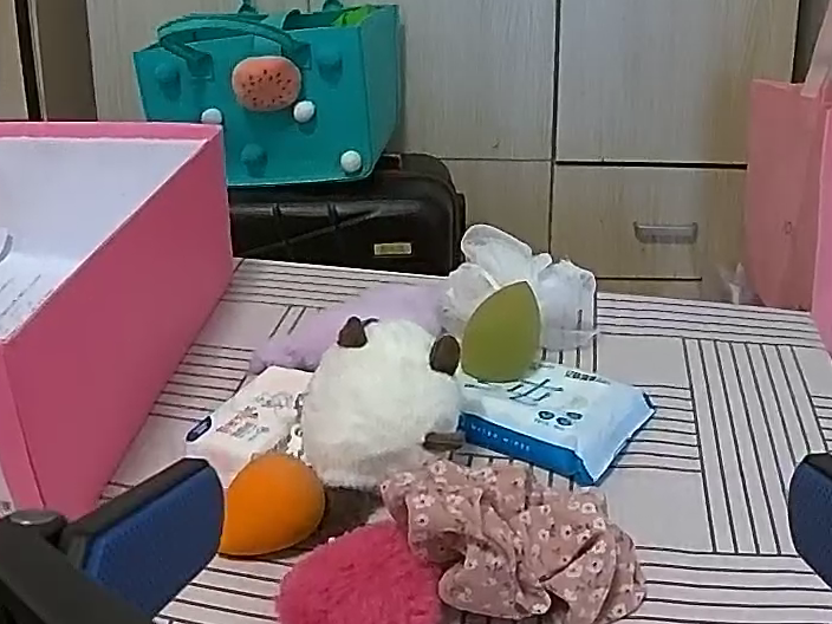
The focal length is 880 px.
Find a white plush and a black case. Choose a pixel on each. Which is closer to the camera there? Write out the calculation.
White plush: pixel (377, 398), depth ≈ 37.6 cm
Black case: pixel (403, 218), depth ≈ 109.7 cm
Compare the depths: 37.6 < 109.7
Closer: white plush
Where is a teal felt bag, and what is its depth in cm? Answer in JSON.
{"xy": [298, 89], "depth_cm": 103.4}
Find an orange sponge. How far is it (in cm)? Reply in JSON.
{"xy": [272, 506], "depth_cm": 34.9}
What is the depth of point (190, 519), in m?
0.116
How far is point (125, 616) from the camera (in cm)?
6.8
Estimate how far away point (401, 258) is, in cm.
111.1
